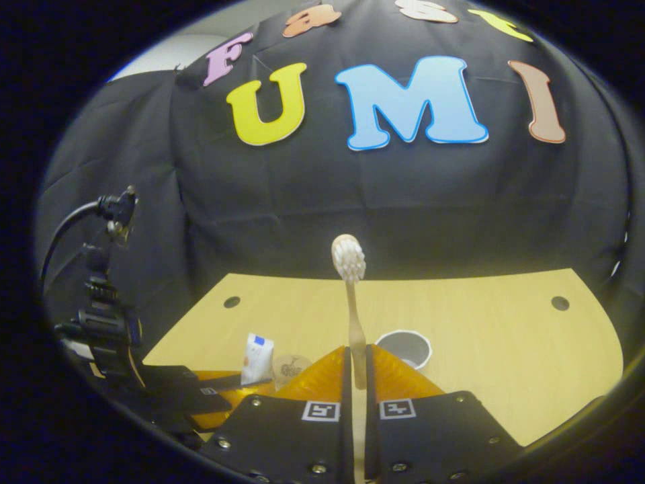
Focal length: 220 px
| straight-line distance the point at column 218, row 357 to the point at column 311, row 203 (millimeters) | 548 |
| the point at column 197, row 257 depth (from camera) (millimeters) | 979 |
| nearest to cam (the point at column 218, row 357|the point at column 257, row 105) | point at column 218, row 357 |
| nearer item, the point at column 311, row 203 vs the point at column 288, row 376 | point at column 288, row 376 |
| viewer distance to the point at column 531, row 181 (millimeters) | 341 |
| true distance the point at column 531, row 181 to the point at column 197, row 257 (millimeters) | 1381 |
